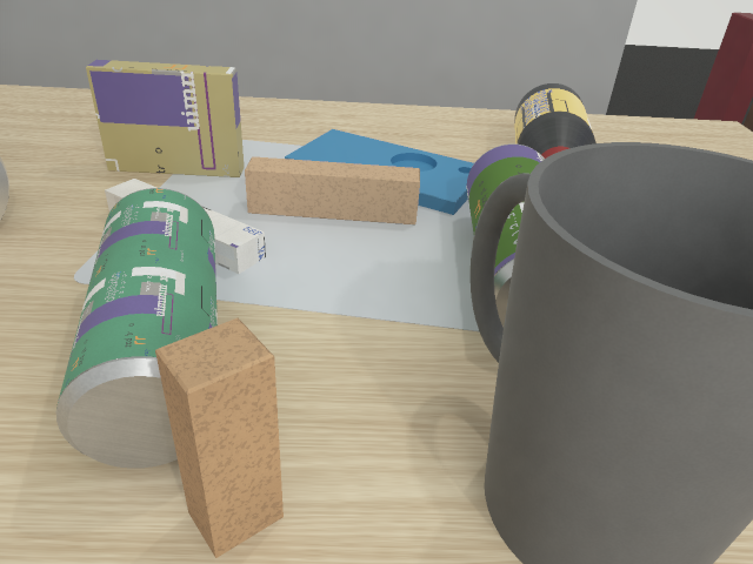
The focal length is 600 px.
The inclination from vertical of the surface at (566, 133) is 58°.
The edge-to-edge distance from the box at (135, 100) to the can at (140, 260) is 11.9 cm.
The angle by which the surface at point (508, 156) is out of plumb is 75°.
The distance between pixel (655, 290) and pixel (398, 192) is 26.1 cm.
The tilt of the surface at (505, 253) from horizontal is 48°.
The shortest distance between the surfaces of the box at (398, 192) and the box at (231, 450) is 20.0 cm.
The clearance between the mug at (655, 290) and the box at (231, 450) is 6.7 cm.
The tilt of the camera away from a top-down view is 55°.
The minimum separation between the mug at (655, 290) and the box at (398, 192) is 13.2 cm.
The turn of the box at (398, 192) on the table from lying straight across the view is 3°.
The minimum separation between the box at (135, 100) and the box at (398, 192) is 3.6 cm.
